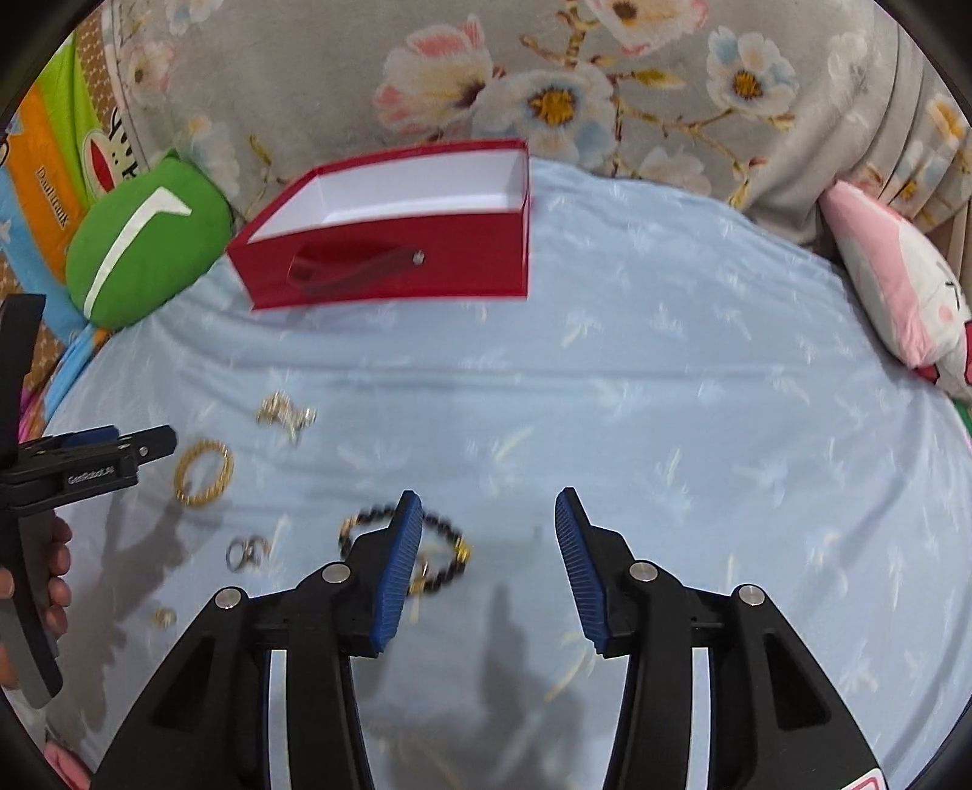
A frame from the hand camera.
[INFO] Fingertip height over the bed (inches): 2.8
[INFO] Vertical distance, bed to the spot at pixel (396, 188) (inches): 2.2
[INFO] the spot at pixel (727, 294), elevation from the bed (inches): 0.0
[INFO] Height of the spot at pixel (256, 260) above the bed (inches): 2.6
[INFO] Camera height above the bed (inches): 7.6
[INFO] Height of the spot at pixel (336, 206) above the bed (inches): 1.5
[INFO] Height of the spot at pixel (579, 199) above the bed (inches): 1.7
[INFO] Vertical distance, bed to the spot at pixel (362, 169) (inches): 3.7
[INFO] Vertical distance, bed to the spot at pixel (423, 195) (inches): 1.5
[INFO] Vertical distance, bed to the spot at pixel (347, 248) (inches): 2.4
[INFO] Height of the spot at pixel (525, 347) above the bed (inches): 0.0
